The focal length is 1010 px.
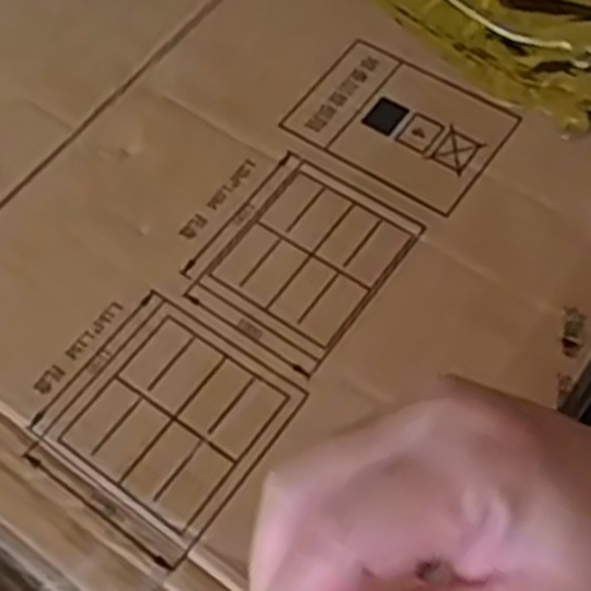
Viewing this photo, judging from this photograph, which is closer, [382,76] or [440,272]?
[440,272]

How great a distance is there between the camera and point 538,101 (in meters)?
0.458

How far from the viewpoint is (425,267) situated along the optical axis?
0.419 metres

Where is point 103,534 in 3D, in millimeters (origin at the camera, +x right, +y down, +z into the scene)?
(-69, 85, 370)

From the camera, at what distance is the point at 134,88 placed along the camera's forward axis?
18.66 inches

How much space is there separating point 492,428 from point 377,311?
0.585 ft

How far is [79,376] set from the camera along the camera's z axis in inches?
15.80

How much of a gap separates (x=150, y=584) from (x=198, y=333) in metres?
0.097

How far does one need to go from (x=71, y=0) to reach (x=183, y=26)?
2.61 inches

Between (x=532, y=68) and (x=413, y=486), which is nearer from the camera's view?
(x=413, y=486)

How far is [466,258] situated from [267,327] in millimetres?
88

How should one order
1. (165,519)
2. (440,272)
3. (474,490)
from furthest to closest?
1. (440,272)
2. (165,519)
3. (474,490)

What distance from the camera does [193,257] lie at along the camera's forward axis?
426 mm

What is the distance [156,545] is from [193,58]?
233mm

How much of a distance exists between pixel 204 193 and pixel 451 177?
0.358 feet

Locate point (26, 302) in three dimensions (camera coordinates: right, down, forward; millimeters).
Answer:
(-112, 2, 421)

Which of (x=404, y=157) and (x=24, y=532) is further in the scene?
(x=404, y=157)

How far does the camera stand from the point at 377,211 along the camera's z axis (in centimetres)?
43.2

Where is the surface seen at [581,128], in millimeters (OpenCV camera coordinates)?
(128, -75, 446)

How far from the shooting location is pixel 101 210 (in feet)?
1.448

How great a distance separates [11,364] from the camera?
40.6 cm

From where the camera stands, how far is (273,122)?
460 mm

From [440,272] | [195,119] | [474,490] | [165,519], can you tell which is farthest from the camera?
[195,119]
